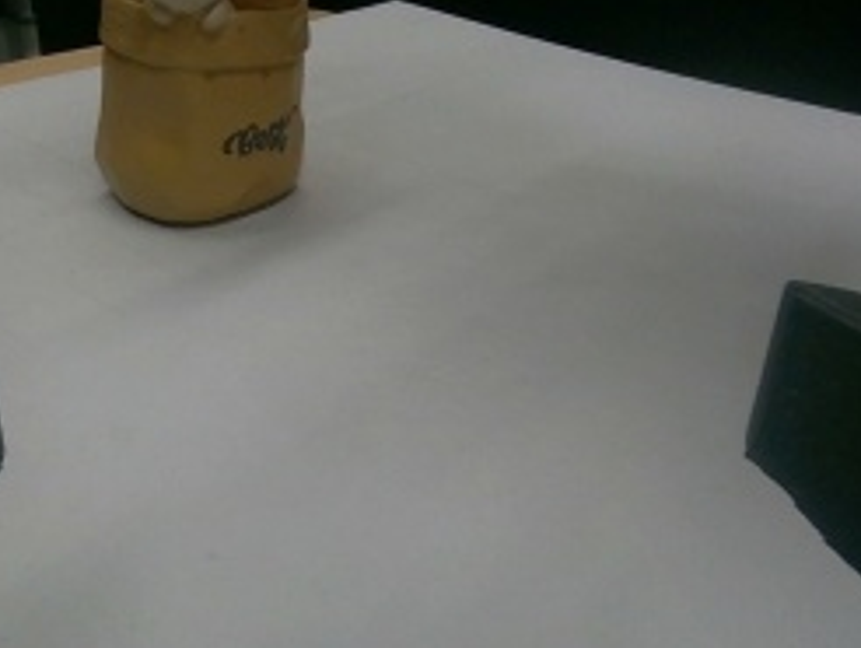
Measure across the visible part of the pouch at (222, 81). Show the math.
Real size ≈ 7.6 cm
Edge pixels: (101, 78), (304, 84)
Size in the image = sqrt((304 - 101)^2 + (84 - 78)^2) = 203 px
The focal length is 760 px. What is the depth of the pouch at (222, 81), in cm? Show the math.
Depth = focal length * real size / size in the image = 760 * 7.6 / 203 = 28.5 cm
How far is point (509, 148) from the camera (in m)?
0.394
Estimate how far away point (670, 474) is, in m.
0.204
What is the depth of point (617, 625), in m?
0.164
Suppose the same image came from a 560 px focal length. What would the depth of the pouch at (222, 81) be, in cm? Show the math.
Depth = focal length * real size / size in the image = 560 * 7.6 / 203 = 21.0 cm
